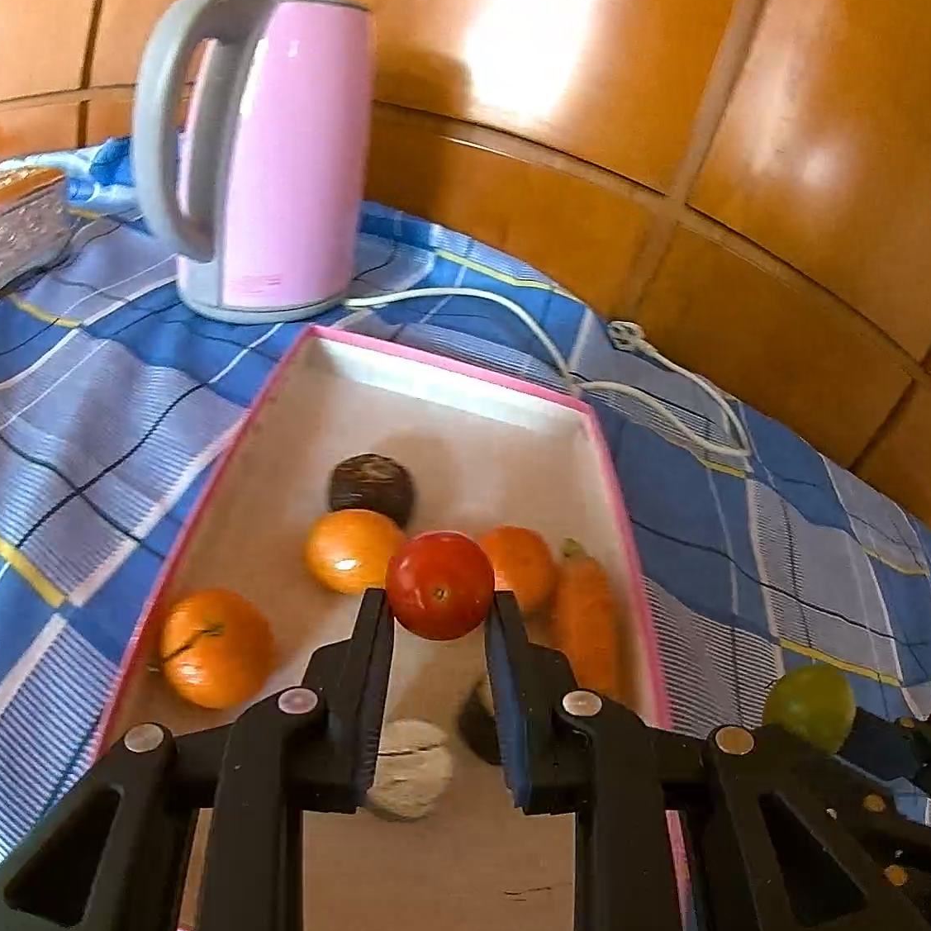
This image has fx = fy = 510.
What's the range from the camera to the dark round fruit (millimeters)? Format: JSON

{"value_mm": 220}

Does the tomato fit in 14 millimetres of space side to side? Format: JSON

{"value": false}

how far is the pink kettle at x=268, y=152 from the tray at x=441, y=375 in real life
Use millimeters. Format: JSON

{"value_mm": 183}

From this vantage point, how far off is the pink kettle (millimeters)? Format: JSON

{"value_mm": 259}

